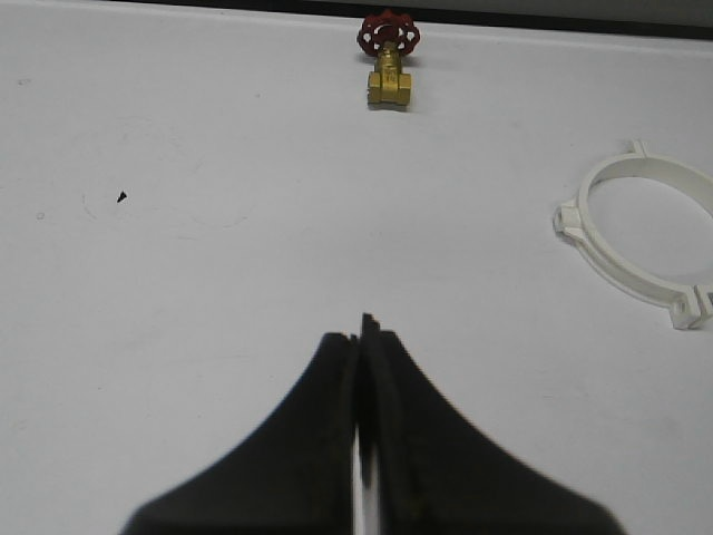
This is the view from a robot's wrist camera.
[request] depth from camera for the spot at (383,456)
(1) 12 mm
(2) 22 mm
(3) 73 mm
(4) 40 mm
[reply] 3
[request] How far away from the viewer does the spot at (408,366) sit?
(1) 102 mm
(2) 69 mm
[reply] 1
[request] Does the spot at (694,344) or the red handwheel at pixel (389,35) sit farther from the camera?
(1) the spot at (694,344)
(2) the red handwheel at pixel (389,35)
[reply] 2
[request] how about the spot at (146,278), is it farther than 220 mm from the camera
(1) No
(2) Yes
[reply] 2
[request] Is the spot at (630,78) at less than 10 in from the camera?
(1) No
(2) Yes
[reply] 1
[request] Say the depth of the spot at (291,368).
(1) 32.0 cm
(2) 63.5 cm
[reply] 1
